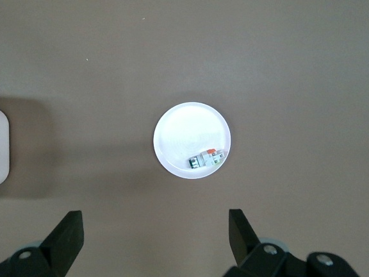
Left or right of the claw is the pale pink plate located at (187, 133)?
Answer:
right
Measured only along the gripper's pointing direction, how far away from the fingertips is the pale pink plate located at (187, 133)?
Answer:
about 44.0 centimetres
